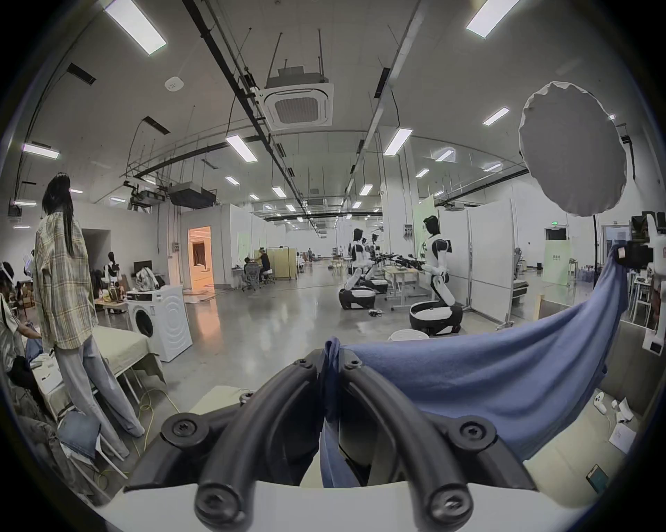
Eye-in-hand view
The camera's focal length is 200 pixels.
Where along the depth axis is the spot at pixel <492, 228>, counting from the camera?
2291 millimetres
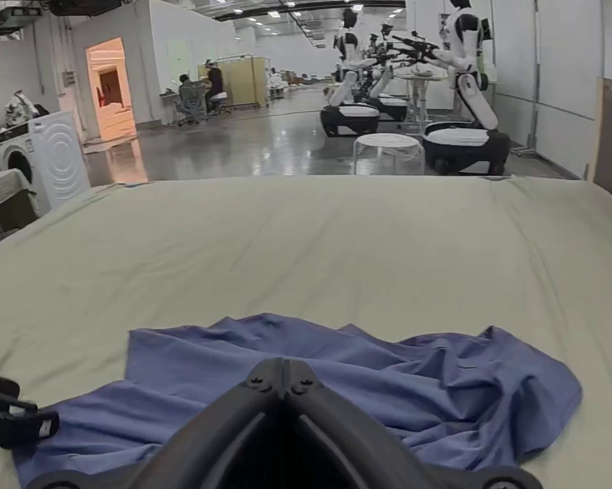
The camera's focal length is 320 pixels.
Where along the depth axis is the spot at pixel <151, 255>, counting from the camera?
607 millimetres
